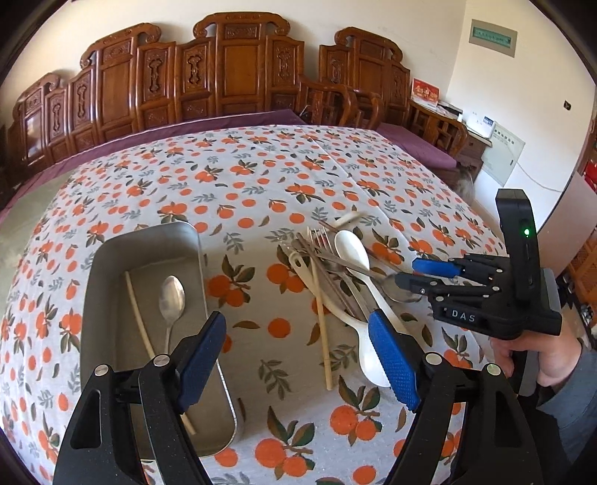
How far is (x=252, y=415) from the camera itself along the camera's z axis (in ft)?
0.497

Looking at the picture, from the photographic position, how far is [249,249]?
27.2 centimetres

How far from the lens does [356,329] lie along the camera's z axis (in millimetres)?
200

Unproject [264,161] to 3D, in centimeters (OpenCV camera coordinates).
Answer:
(-6.7, -18.3, 42.7)

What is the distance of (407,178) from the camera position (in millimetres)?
469

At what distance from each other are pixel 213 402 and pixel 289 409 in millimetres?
65

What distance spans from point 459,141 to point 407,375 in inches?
57.87

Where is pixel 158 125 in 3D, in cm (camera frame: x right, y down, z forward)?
(-74.6, -68.6, 91.6)

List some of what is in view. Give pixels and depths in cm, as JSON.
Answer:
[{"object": "metal spoon", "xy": [172, 299], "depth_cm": 19.4}, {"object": "side cabinet", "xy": [474, 148], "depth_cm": 116.0}, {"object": "purple cloth", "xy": [187, 127], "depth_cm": 86.8}, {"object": "pale chopstick", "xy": [138, 317], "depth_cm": 18.6}, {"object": "grey metal tray", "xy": [112, 254], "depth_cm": 19.0}, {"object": "fork", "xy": [321, 239], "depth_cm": 29.3}]

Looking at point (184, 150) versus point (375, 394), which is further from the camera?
point (184, 150)

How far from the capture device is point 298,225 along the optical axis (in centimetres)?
30.8

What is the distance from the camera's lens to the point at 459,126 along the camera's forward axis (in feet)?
3.044

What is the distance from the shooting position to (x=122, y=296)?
197 millimetres

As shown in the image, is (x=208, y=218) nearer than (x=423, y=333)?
No

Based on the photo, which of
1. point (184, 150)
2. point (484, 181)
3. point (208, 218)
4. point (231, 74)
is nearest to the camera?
point (208, 218)

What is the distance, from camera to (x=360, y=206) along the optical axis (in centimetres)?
35.9

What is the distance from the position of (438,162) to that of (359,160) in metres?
0.776

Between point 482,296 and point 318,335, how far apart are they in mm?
153
